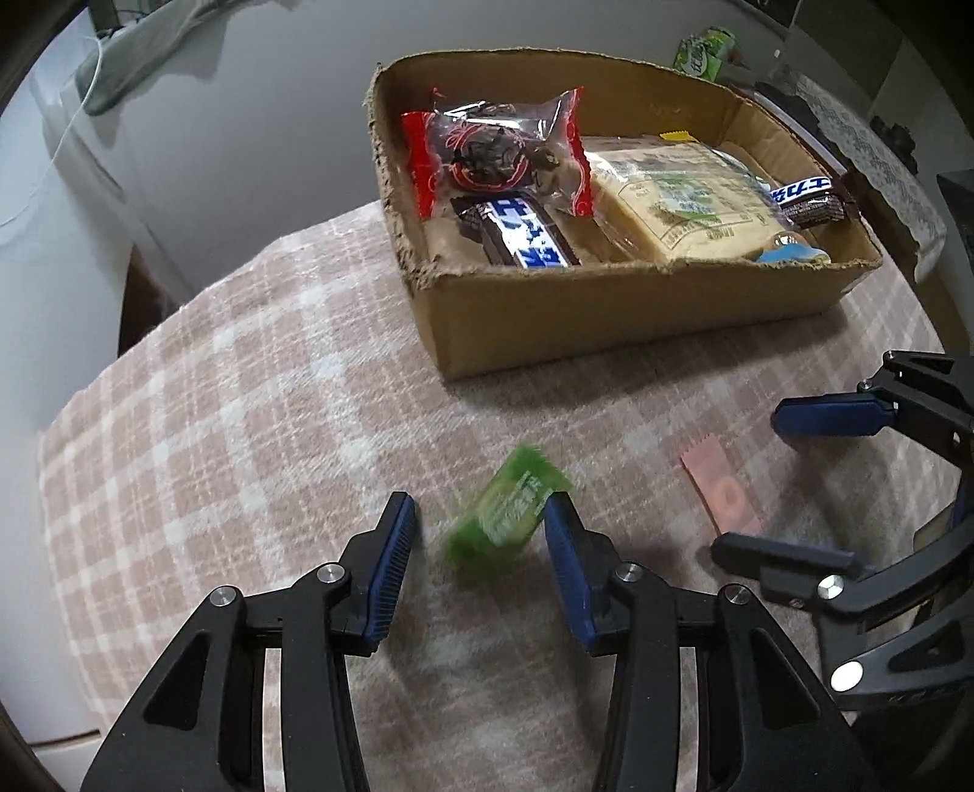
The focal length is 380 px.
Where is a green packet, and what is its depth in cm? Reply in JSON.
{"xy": [502, 518], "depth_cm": 12.3}
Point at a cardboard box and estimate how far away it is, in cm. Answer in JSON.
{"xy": [481, 317], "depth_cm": 9.6}
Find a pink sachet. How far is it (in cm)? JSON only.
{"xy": [708, 466], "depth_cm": 12.8}
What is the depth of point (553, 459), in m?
0.13
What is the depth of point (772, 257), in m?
0.10
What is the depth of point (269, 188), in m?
0.46
